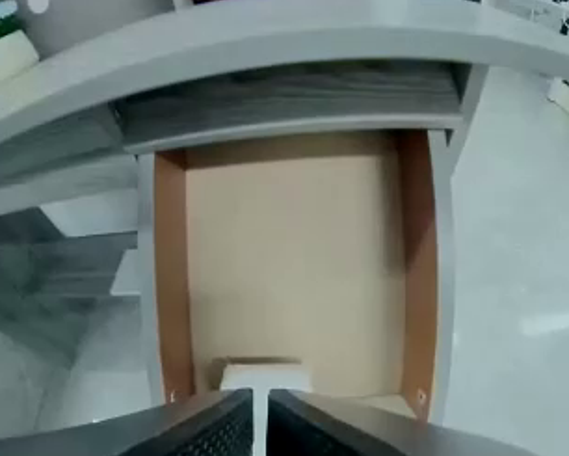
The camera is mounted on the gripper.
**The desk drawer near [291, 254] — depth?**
20.6 centimeters from the camera.

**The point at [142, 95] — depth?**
15.2 centimeters from the camera.

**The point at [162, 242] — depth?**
17.2 centimeters from the camera.

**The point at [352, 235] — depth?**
20.4 centimeters from the camera.

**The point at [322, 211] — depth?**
20.7 centimeters from the camera.

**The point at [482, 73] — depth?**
12.4 centimeters from the camera.

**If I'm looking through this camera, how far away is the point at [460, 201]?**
Roughly 63.3 centimeters.

